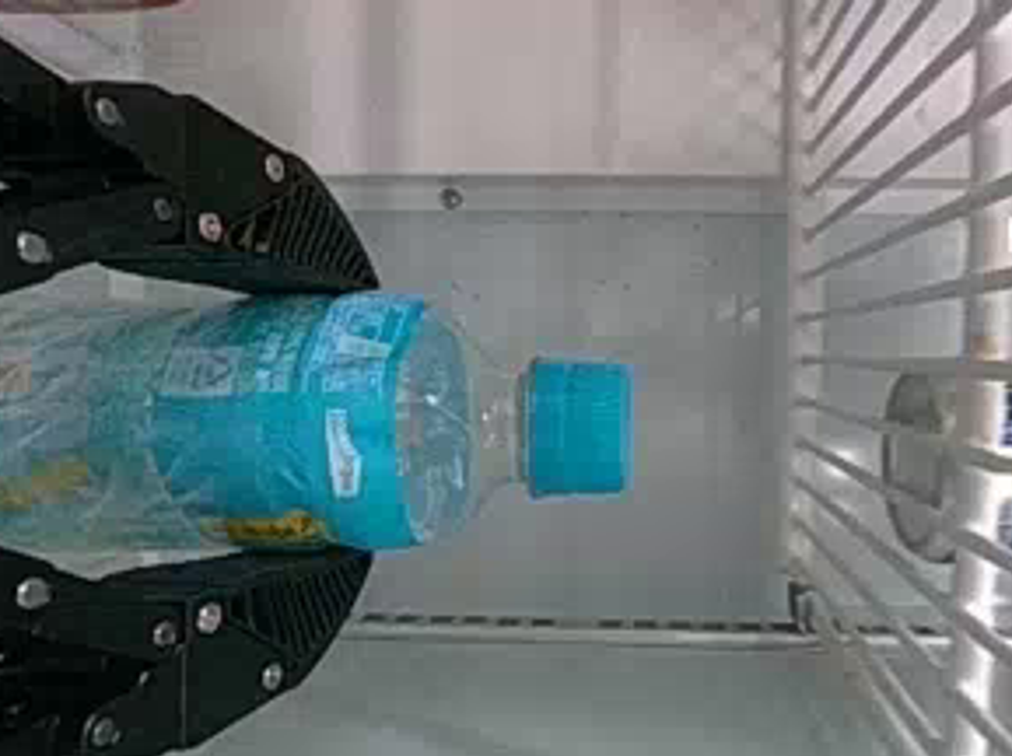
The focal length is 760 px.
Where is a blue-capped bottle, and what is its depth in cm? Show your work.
Position in the image: (264, 421)
Edges: (306, 299), (309, 544)
Apparent span = √((309 − 306)² + (544 − 299)²) = 245 px
Physical span ≈ 5.4 cm
Distance = focal length × physical span ÷ apparent span = 760 × 5.4 ÷ 245 = 16.8 cm
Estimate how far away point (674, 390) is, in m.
0.334
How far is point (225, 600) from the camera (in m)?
0.131
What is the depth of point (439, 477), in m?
0.170
